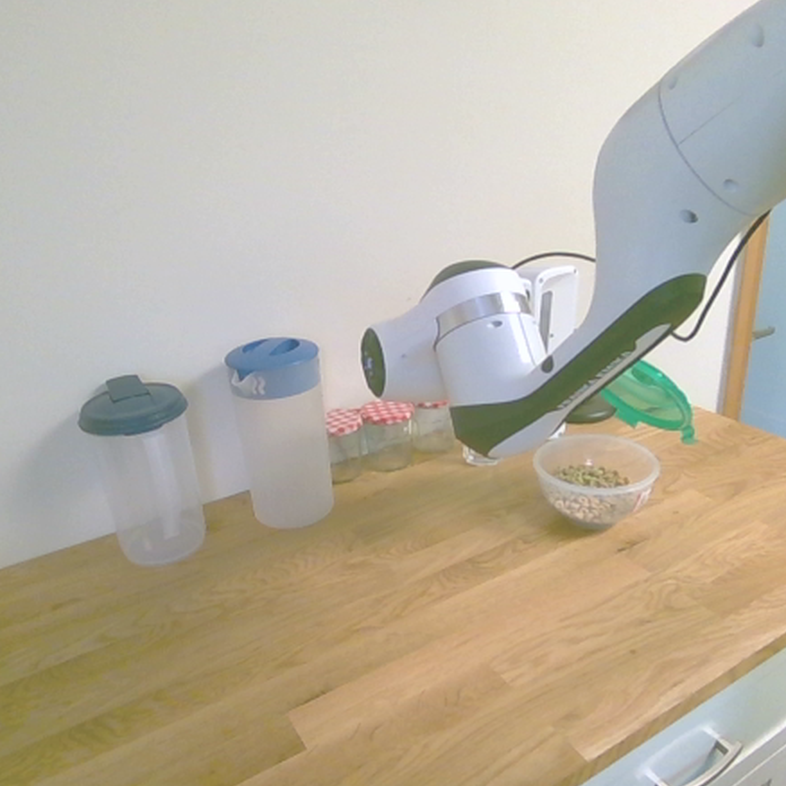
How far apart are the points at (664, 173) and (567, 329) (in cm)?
36.4
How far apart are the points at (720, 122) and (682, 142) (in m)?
0.02
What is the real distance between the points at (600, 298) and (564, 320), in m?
0.29
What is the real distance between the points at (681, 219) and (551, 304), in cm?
32.8
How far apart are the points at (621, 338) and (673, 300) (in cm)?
4.3
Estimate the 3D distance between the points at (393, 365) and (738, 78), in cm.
36.1
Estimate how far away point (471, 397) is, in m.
0.61
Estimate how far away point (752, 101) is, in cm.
39.4
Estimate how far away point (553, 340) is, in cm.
79.0
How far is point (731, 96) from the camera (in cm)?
40.0
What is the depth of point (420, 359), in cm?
67.2
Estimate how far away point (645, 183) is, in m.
0.45
